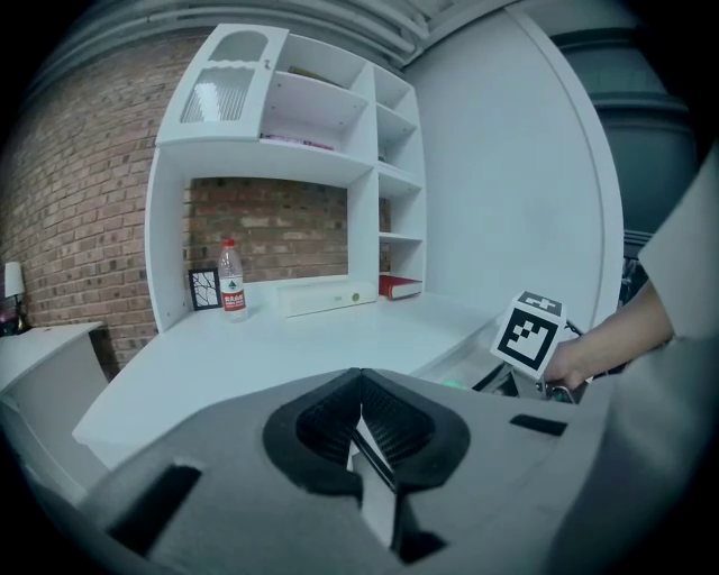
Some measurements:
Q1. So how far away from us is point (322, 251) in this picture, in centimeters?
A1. It's roughly 82.4 cm from the lens.

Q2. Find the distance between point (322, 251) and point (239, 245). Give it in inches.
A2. About 15.1 in apart.

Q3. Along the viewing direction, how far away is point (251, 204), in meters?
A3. That's 0.618 m.

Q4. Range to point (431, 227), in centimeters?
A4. Point (431, 227) sits about 107.2 cm away.

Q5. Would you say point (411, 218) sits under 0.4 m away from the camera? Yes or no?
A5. no

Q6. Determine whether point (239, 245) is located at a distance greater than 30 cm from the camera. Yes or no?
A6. yes

